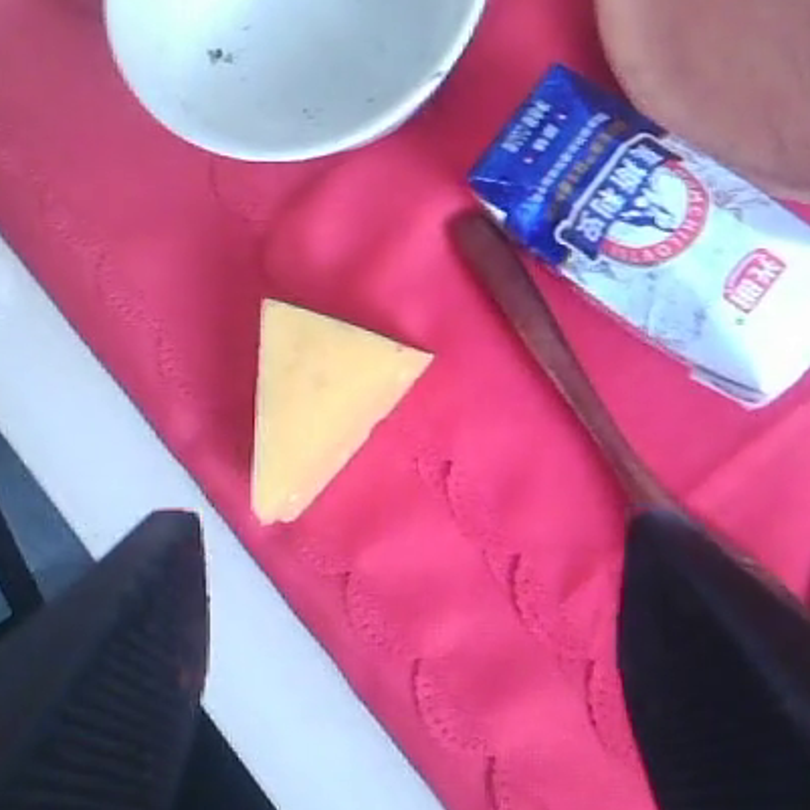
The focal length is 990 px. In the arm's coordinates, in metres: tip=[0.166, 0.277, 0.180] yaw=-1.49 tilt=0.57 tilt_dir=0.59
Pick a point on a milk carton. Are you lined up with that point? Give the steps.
Milk carton: at (667, 245)
Going straight down, the gripper lands at: (588, 499)
Offset right in the image ≈ 0.026 m
Offset up in the image ≈ 0.070 m
Image right, in the arm's axes = (cos(yaw), sin(yaw)) = (cos(-1.49), sin(-1.49)) = (0.081, -0.997)
Image up, in the arm's axes = (-sin(yaw), cos(yaw)) = (0.997, 0.081)
Move = offset right × image right + offset up × image up = 0.026 × (0.081, -0.997) + 0.070 × (0.997, 0.081) = (0.072, -0.020) m
Target = tip + move = (0.166, 0.277) + (0.072, -0.020) = (0.238, 0.257) m
Distance to move = √(0.072² + (-0.020)²) = 0.075 m
Lined up (within 0.02 m)? 0.075 ≥ 0.02, so no
